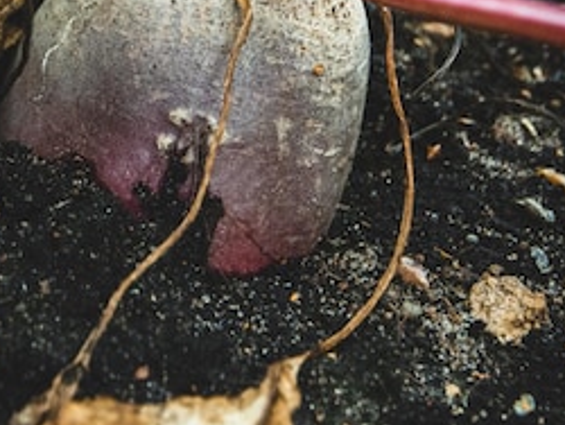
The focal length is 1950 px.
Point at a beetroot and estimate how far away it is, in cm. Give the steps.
Location: (172, 87)
Edges: (37, 14), (353, 154)
Size in pixels = √((353 − 37)² + (154 − 14)²) = 346 px
True size ≈ 7.3 cm
Distance = focal length × true size ÷ size in pixels = 1950 × 7.3 ÷ 346 = 41.1 cm
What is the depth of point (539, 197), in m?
0.46
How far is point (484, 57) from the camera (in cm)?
51.5
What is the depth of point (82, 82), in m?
0.41
